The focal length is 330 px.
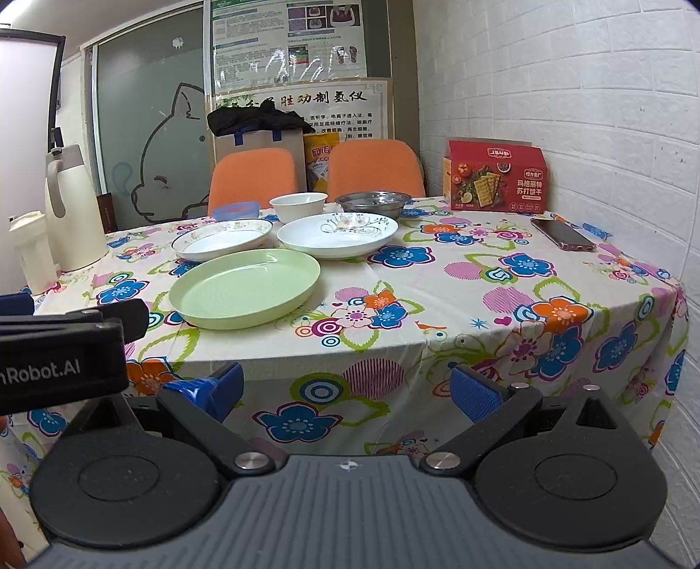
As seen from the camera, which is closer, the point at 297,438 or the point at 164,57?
the point at 297,438

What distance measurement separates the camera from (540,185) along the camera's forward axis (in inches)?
23.97

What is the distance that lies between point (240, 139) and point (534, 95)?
1.20m

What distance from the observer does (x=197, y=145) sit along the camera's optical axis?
148.9cm

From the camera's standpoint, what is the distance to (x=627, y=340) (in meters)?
0.31

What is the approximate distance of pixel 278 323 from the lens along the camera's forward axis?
0.995 feet

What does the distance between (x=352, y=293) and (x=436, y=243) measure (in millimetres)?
199

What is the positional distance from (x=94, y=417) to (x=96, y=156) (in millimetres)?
2152

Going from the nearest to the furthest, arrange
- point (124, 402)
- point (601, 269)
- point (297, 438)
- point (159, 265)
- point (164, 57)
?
point (124, 402), point (297, 438), point (601, 269), point (159, 265), point (164, 57)

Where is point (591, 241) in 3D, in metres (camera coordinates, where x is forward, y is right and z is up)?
(0.460, 0.422, 0.081)

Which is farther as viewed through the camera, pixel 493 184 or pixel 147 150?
pixel 147 150

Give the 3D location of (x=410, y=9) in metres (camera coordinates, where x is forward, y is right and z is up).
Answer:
(1.206, 0.297, 1.427)

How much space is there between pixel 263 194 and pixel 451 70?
864 millimetres

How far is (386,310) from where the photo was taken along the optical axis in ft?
1.03

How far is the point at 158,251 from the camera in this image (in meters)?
0.54

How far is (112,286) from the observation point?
40.5cm

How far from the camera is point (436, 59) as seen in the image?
111.5 centimetres

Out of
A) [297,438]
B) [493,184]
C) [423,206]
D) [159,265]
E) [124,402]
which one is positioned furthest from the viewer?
[423,206]

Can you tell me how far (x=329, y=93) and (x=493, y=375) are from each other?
1.55m

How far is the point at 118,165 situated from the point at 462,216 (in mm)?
1882

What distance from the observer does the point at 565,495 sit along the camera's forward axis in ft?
0.13

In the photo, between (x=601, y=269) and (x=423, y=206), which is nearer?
(x=601, y=269)

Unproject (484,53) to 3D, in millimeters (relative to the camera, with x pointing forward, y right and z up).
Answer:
(750, 405, 716)
